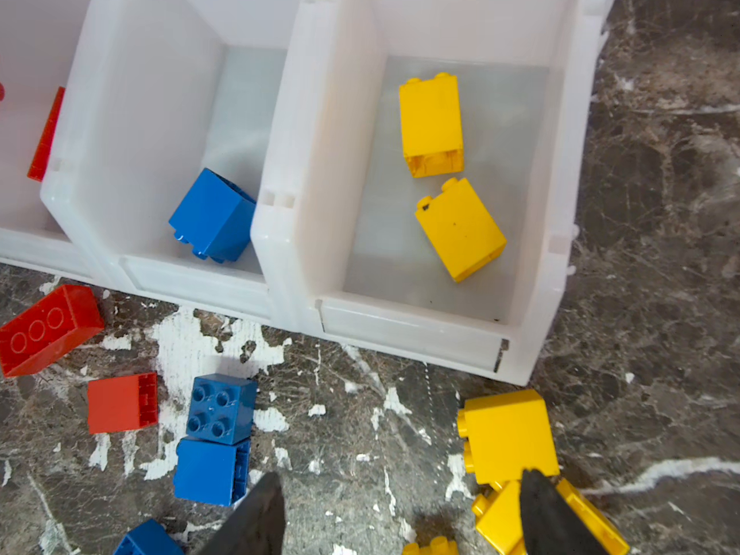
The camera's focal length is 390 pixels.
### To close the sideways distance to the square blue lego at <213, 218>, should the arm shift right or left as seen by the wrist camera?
left

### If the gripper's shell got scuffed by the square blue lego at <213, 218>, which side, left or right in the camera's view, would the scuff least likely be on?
right

